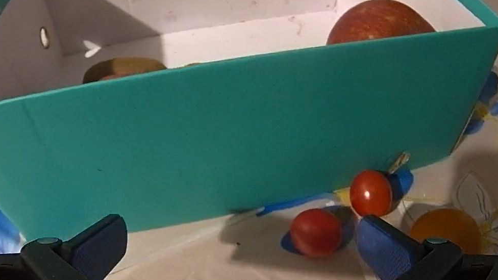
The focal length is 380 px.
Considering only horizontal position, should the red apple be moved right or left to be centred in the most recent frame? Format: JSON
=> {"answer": "left"}
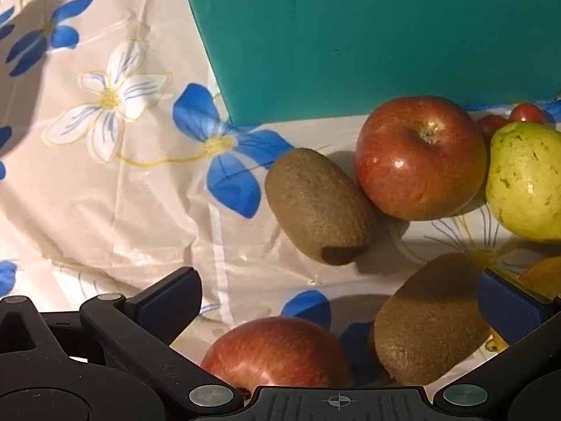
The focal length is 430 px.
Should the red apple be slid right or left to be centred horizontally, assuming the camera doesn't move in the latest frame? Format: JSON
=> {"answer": "left"}
